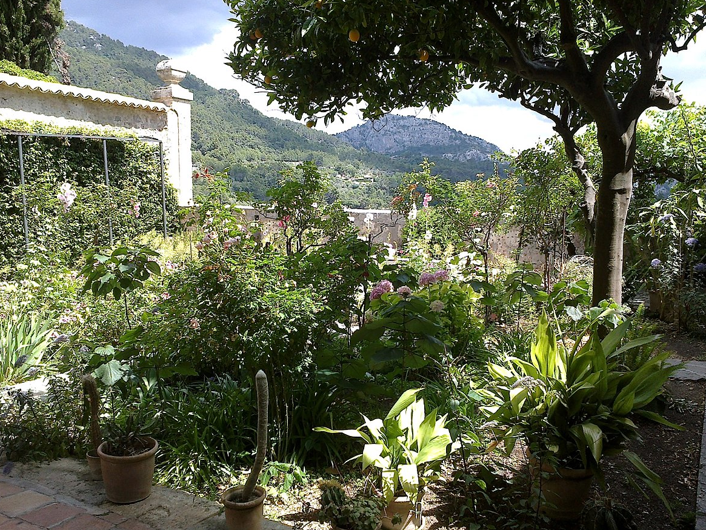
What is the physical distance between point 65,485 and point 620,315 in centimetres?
303

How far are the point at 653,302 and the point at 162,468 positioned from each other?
4.93 metres

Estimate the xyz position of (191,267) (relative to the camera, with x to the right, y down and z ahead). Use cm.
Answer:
(-75, 1, 247)

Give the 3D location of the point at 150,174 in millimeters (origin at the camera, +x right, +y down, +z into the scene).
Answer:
(-3599, -1601, 9493)

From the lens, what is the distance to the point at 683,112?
647 centimetres

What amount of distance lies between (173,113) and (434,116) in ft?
26.2

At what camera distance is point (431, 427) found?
85.8 inches

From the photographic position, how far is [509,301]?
360 centimetres

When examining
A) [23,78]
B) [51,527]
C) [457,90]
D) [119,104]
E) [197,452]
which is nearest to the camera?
[51,527]

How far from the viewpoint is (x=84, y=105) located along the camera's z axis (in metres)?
8.66

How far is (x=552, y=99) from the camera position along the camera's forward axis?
147 inches

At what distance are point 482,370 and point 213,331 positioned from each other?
187 cm

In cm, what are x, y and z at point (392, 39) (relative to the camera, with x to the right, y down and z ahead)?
(21, -120, 285)

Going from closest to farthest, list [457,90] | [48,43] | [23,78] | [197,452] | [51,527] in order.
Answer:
[51,527], [197,452], [457,90], [23,78], [48,43]

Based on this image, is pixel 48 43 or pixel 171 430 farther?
pixel 48 43

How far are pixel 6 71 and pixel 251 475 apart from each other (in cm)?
1004

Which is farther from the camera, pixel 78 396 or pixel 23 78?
pixel 23 78

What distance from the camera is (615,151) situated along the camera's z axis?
3272 mm

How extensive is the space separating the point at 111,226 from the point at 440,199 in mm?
4430

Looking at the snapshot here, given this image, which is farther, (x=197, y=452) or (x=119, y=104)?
(x=119, y=104)

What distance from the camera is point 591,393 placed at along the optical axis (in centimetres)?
214

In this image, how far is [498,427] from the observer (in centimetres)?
230

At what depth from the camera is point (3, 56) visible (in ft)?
37.5
